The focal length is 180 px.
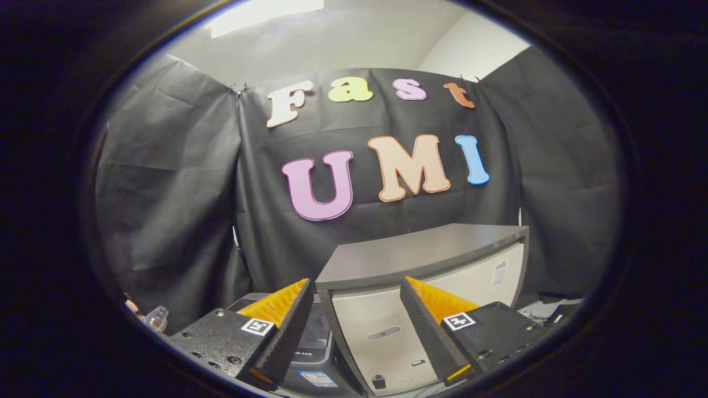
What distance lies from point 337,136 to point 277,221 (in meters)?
0.485

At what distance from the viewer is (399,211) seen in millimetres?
712

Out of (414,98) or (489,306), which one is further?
(414,98)

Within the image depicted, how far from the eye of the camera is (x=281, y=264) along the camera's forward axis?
698 mm

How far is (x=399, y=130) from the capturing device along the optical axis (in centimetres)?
73.0

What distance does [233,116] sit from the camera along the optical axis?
0.663 meters

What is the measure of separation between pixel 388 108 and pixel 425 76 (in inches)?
18.88

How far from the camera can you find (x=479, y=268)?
212 mm

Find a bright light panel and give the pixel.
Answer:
(265,14)

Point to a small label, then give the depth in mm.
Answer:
[499, 272], 216 mm

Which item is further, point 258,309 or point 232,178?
point 232,178

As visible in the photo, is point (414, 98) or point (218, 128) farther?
point (414, 98)

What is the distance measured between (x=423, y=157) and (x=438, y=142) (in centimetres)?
13.1

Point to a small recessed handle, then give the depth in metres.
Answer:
(383, 333), 0.195 metres

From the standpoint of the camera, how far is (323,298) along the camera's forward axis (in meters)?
0.195

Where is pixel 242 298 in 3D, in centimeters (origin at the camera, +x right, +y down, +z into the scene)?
(-44.3, 40.4, 49.9)

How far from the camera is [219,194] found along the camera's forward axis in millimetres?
563

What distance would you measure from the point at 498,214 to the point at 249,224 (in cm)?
117.0

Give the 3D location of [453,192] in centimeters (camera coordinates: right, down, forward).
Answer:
(42.1, -7.1, 72.3)

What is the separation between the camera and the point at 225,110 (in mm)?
612
